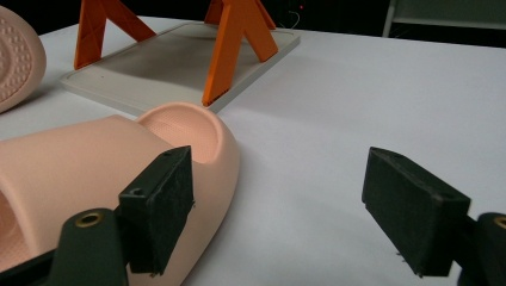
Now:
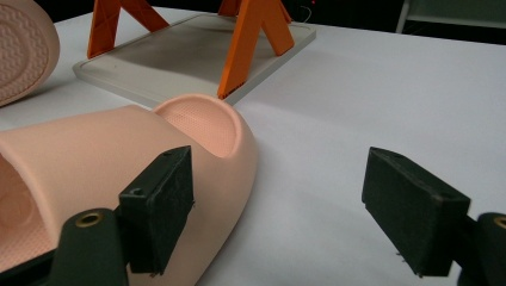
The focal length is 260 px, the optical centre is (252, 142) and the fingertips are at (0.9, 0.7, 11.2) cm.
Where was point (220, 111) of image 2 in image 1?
[203, 118]
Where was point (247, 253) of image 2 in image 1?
[232, 255]
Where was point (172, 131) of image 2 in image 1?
[154, 140]
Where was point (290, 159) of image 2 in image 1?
[274, 162]
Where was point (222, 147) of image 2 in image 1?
[204, 153]
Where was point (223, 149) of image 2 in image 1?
[205, 155]
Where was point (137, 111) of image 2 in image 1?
[120, 121]
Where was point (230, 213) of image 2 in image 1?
[214, 216]
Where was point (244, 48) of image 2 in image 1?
[226, 55]
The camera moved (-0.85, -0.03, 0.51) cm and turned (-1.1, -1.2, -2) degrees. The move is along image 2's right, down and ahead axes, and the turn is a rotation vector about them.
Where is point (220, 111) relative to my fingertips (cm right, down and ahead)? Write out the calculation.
Same point in image 1: (203, 118)
Lens distortion: small, but the shift is too small to rely on once the turn is undone
Estimated depth: about 18.5 cm
Right of the camera = (x - centre x) * depth / focal length = (220 - 252) * 18.5 / 260 = -2.3 cm
Down from the camera = (y - centre y) * depth / focal length = (111 - 142) * 18.5 / 260 = -2.2 cm
From the fingertips = (right, down, depth) - fingertips = (-2.3, -2.2, 18.5) - (0.9, 0.7, 11.2) = (-3.2, -2.9, 7.3) cm
Would the fingertips close on that exact spot? no
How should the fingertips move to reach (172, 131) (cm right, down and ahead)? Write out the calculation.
Same point in image 1: (154, 140)
Lens distortion: small
With the camera's turn undone = (154, 140) rotated by (1.1, 1.2, 2) degrees = (160, 132)
Parallax in x = 160 - 172 = -12 px
Pixels from centre = 160 - 252 = -92 px
Depth = (focal length * move right - pixels from centre * move ahead) / parallax = (260 * (-0.85) - (-92) * 0.51) / (-12) = (-221 - (-46.92)) / (-12) = -174.08 / (-12) = 14.5 cm
Right of the camera = (x - centre x) * depth / focal length = (172 - 252) * 14.5 / 260 = -4.5 cm
Down from the camera = (y - centre y) * depth / focal length = (131 - 142) * 14.5 / 260 = -0.6 cm
From the fingertips = (right, down, depth) - fingertips = (-4.5, -0.6, 14.5) - (0.9, 0.7, 11.2) = (-5.4, -1.3, 3.3) cm
Would the fingertips close on that exact spot? no
